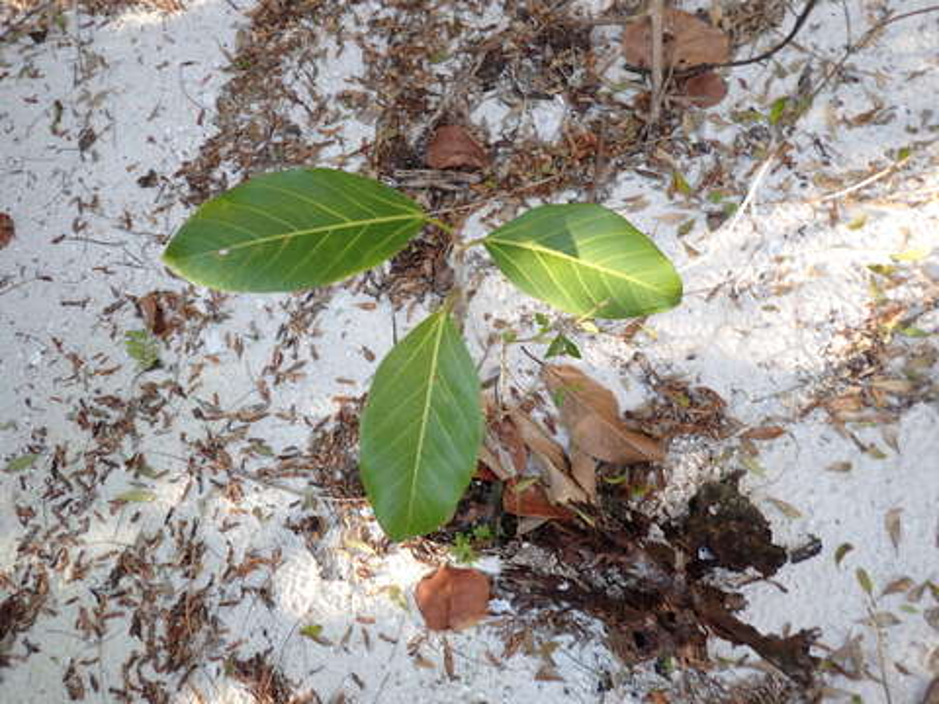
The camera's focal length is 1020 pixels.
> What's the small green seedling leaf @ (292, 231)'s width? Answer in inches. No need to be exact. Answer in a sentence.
In reality, the small green seedling leaf @ (292, 231) is 2 inches wide.
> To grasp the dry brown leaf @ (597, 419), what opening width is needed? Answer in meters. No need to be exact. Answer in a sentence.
The width of the dry brown leaf @ (597, 419) is 0.04 meters.
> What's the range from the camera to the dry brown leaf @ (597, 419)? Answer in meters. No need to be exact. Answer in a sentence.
From the lens, the dry brown leaf @ (597, 419) is about 0.61 meters away.
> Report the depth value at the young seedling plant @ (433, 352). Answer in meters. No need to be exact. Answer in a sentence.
The distance between the lens and the young seedling plant @ (433, 352) is 0.52 meters.
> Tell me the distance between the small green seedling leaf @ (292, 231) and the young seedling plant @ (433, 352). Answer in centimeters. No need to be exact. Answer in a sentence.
The 3D distance between the small green seedling leaf @ (292, 231) and the young seedling plant @ (433, 352) comes to 9 centimeters.
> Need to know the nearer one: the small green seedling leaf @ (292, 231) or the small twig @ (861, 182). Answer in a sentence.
Of the small twig @ (861, 182) and the small green seedling leaf @ (292, 231), the one nearer the lens is the small green seedling leaf.
